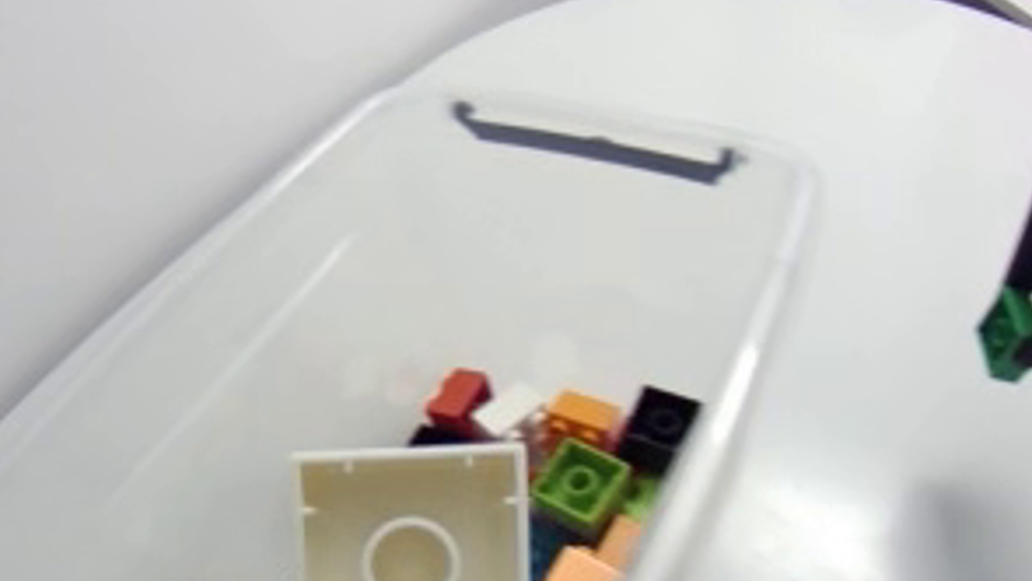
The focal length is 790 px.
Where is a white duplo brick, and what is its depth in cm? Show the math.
Position in the image: (414, 558)
Endpoints: (298, 568), (525, 561)
Span in pixels = √((525 - 298)² + (568 - 561)²) = 227 px
Physical span ≈ 3.0 cm
Depth = focal length · physical span / span in pixels = 790 · 3.0 / 227 = 10.4 cm
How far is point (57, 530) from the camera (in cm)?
23.4
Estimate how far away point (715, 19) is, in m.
0.715
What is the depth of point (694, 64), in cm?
65.2
